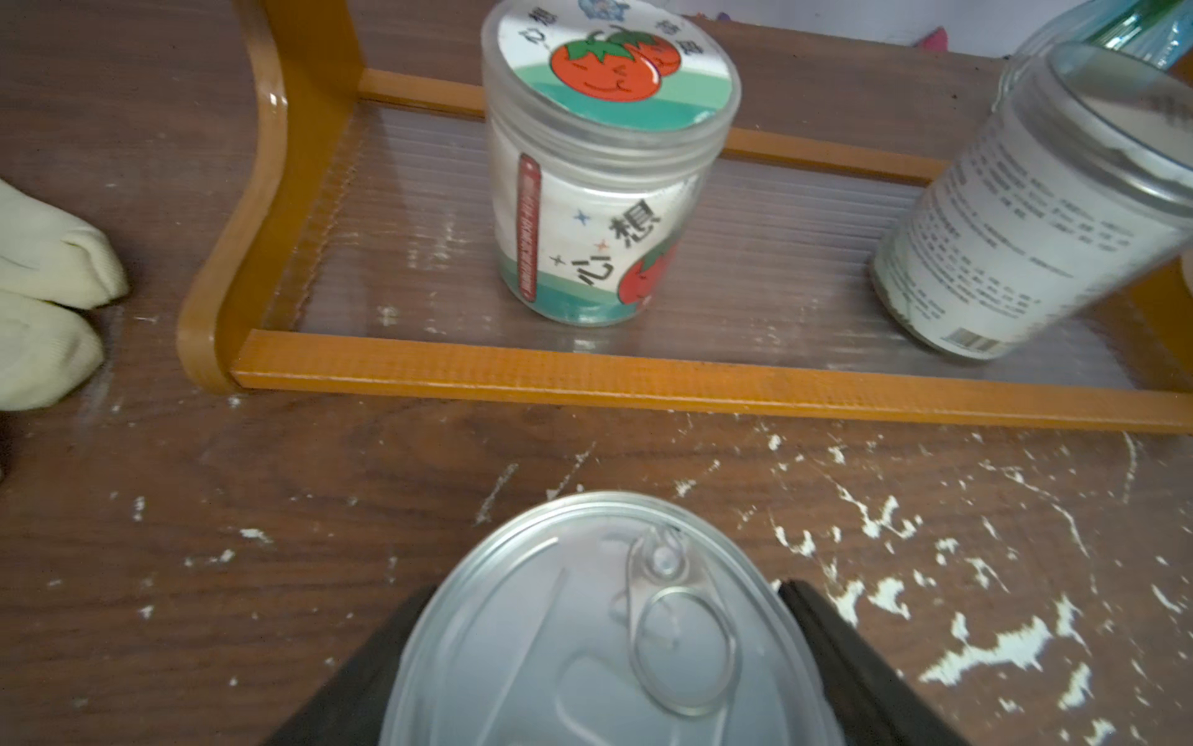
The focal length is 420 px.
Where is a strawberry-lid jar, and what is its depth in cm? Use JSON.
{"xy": [600, 181], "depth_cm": 12.6}
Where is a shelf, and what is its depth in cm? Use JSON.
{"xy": [645, 381], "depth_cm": 17.3}
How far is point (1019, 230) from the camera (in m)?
0.166
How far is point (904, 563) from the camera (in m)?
0.178
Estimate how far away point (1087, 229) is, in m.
0.153
